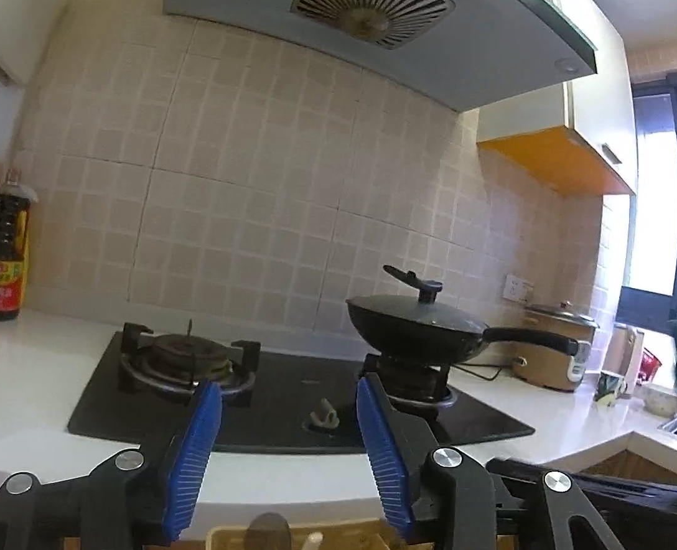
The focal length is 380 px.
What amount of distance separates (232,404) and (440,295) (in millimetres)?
769

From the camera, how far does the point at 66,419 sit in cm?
30.9

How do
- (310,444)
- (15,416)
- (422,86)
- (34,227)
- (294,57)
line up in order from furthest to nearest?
(422,86)
(294,57)
(34,227)
(310,444)
(15,416)

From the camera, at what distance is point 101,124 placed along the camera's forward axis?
2.238 ft

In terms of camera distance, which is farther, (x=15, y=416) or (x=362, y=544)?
(x=15, y=416)

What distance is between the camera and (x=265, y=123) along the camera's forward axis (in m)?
0.84

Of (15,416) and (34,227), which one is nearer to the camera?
(15,416)

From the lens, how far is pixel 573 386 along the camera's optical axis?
3.217ft

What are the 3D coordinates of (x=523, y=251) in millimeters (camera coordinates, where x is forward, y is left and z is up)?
(1247, -661, 89)

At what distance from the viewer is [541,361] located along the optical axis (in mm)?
1024

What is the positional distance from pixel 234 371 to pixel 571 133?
98.6 cm

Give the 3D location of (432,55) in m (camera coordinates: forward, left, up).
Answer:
(0.825, -0.250, 0.547)

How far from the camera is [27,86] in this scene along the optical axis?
1.862 ft

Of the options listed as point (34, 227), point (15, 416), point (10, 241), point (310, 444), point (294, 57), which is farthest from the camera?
point (294, 57)

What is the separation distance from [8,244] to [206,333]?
483mm

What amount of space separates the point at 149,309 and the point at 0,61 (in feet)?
2.12

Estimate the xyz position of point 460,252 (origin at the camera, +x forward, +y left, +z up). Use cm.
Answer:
(111.7, -37.1, 6.8)

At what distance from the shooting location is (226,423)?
41.9 cm

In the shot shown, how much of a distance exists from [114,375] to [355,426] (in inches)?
13.60

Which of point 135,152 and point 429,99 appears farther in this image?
point 429,99

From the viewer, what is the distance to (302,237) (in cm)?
90.6

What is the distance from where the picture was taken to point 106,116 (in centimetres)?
68.5

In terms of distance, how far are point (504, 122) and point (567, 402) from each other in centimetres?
81.4
